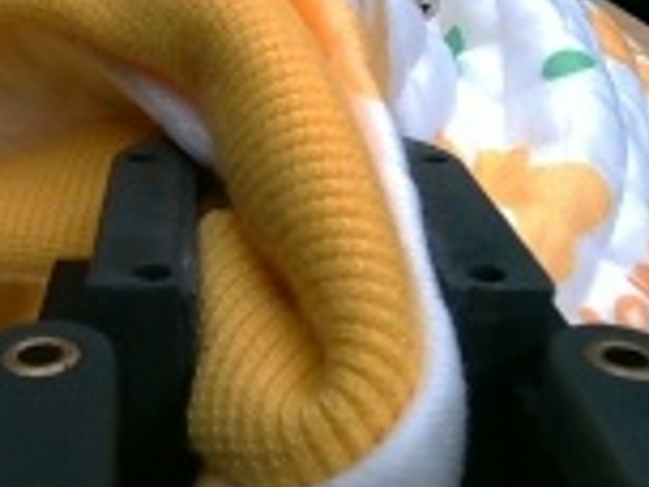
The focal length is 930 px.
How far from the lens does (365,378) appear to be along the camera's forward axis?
0.231ft

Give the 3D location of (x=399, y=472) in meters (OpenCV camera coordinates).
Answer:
(0.005, 0.016, 0.069)

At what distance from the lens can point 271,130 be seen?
0.079 metres

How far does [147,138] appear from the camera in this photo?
95 millimetres

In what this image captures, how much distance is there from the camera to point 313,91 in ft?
0.263

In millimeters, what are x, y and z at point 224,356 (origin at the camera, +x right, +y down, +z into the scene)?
(-8, 9, 75)

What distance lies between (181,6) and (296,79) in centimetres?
1.3

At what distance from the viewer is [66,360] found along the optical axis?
0.066 meters

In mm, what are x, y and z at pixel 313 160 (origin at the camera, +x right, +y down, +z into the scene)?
(-1, -7, 78)

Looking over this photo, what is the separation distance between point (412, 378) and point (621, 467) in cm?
1.5

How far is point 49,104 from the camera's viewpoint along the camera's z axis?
0.317 ft

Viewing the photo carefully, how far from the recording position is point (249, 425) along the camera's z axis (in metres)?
0.071

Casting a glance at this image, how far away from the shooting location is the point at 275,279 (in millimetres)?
80

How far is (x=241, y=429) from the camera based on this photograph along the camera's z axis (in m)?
0.071

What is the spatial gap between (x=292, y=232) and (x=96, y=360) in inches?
0.79
